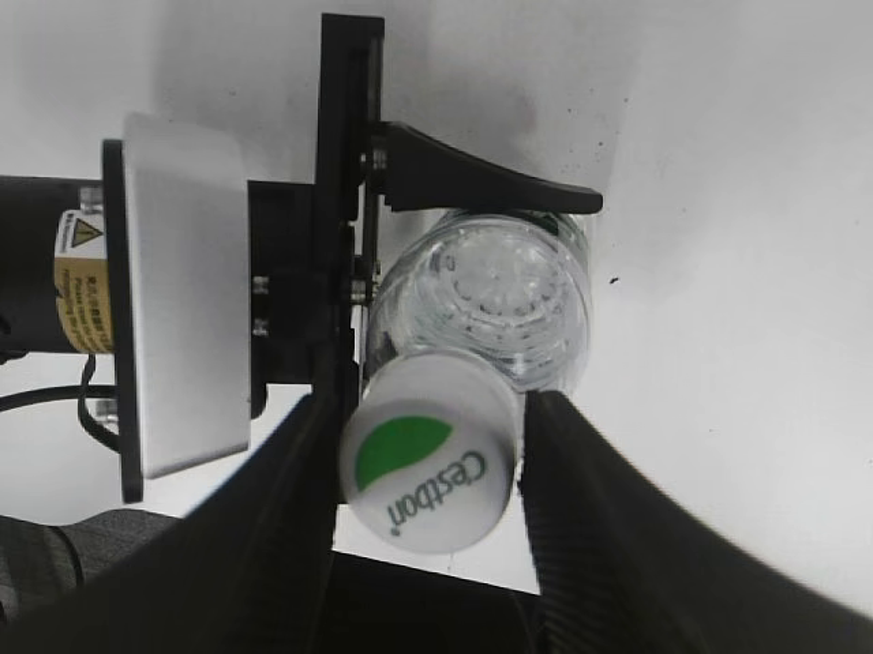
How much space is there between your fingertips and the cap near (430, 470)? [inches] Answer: 0.3
